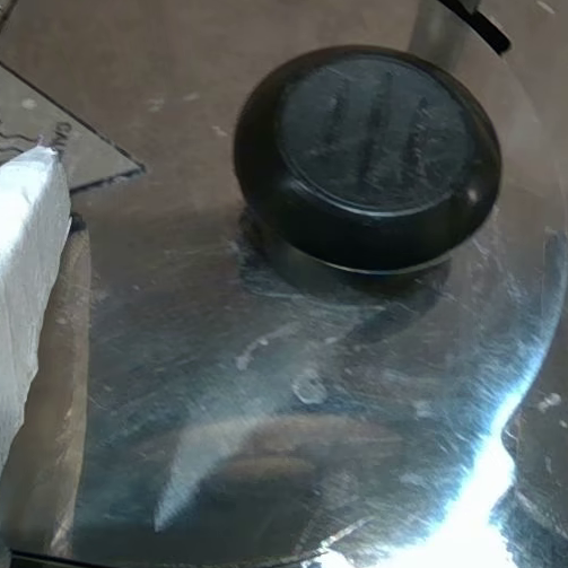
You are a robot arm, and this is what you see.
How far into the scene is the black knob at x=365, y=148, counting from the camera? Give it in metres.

0.117

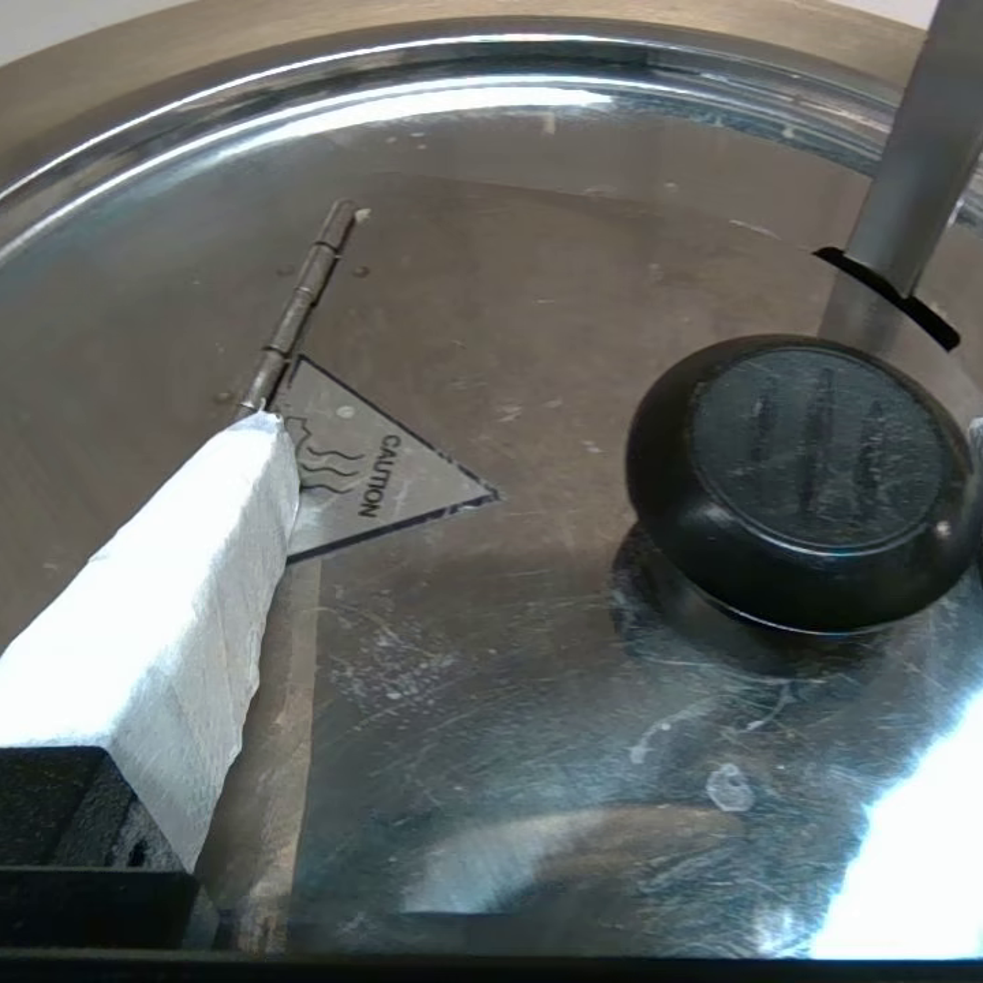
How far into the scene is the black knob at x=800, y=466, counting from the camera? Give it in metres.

0.106

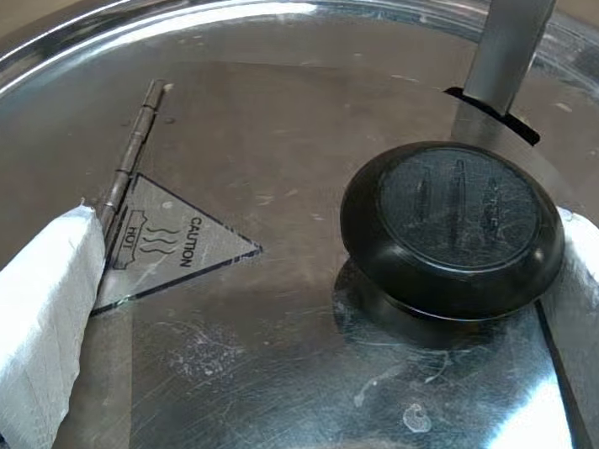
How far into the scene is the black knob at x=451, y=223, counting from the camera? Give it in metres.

0.106

